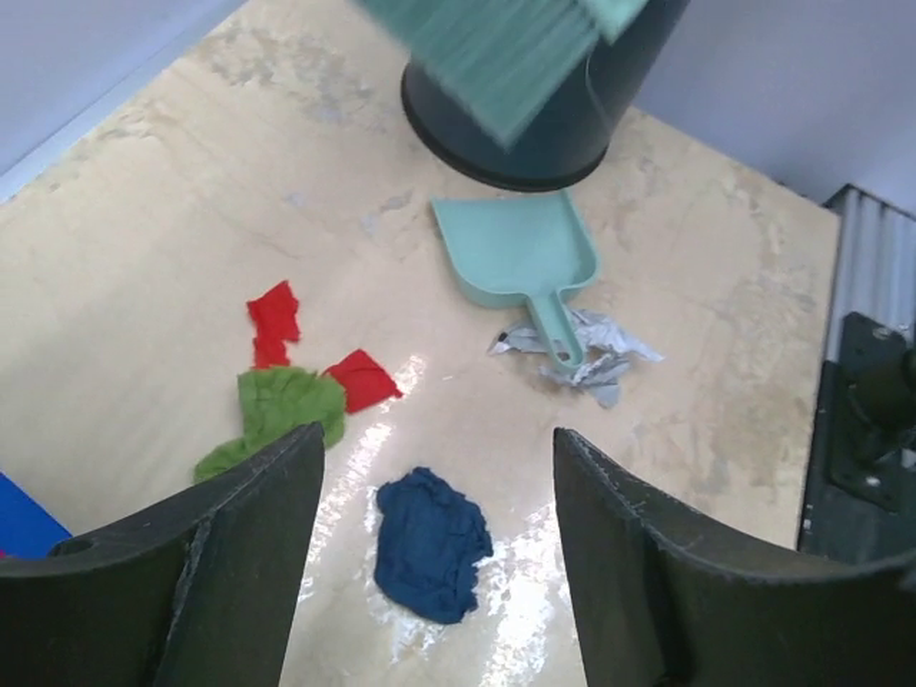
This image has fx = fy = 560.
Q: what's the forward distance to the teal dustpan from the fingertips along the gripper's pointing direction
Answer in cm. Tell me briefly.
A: 33.9cm or so.
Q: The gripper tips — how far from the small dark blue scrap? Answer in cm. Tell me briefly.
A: About 26.7cm straight-line.
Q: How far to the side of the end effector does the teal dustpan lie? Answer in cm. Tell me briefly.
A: Around 6.1cm right.
